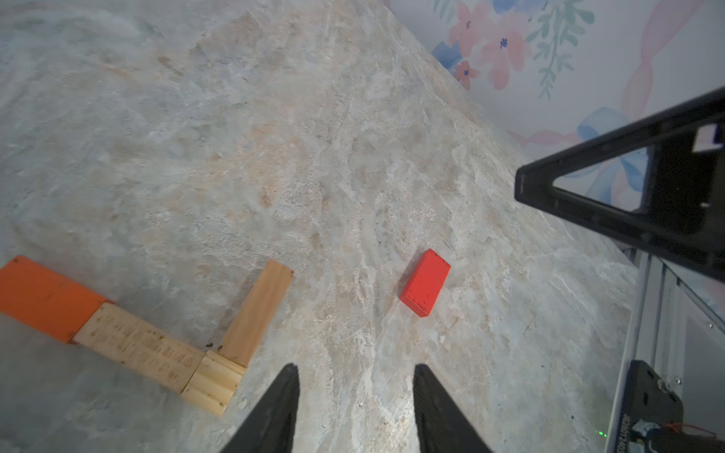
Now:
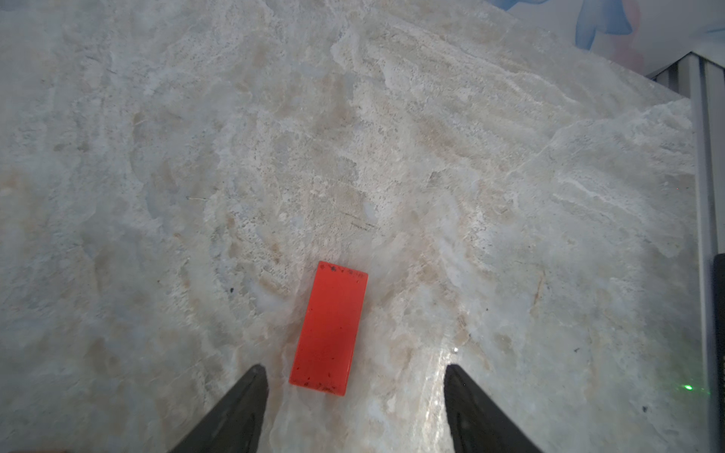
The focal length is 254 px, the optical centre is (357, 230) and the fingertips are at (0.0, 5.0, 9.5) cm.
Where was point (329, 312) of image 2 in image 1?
[430, 273]
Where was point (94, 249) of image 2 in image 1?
[324, 191]
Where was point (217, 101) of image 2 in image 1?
[392, 149]
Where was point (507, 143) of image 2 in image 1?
[530, 241]
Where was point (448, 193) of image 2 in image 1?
[494, 251]
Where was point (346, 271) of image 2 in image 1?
[441, 259]
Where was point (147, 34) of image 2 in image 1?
[368, 102]
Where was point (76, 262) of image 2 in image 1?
[315, 193]
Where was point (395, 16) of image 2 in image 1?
[487, 148]
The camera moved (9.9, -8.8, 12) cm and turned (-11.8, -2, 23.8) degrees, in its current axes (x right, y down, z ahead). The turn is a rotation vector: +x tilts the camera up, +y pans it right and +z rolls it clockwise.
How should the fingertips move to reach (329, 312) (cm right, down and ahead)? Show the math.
Match in image 1: (430, 273)
Lens distortion: small
Corrected for the turn = (430, 273) rotated by (11.8, 2, -23.8) degrees = (440, 187)
Disparity in y = 187 - 312 = -125 px
Pixels from centre = 187 - 230 = -43 px
Depth = (focal length * move down - pixels from centre * move ahead) / disparity = (254 * (-8.8) - (-43) * 12) / (-125) = (-2235.2 - (-516)) / (-125) = -1719.2 / (-125) = 13.8 cm
Right of the camera ~ -1.5 cm
Down from the camera ~ 4.2 cm
Offset = (right, down, depth) - fingertips = (-1.5, 4.2, 13.8) - (0.0, 5.0, 9.5) = (-1.5, -0.8, 4.3) cm
Would the fingertips close on that exact spot? no
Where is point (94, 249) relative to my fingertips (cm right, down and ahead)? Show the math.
Match in image 1: (324, 191)
Lens distortion: small
Corrected for the turn = (324, 191) rotated by (11.8, 2, -23.8) degrees = (307, 153)
Disparity in x = 307 - 94 = 213 px
Pixels from centre = 307 - 357 = -50 px
Depth = (focal length * move right - pixels from centre * move ahead) / disparity = (254 * 9.9 - (-50) * 12) / 213 = (2514.6 - (-600)) / 213 = 3114.6 / 213 = 14.6 cm
Right of the camera = (x - centre x) * depth / focal length = (94 - 357) * 14.6 / 254 = -15.1 cm
Down from the camera = (y - centre y) * depth / focal length = (249 - 230) * 14.6 / 254 = 1.1 cm
Offset = (right, down, depth) - fingertips = (-15.1, 1.1, 14.6) - (0.0, 5.0, 9.5) = (-15.1, -3.9, 5.1) cm
Would the fingertips close on that exact spot? no
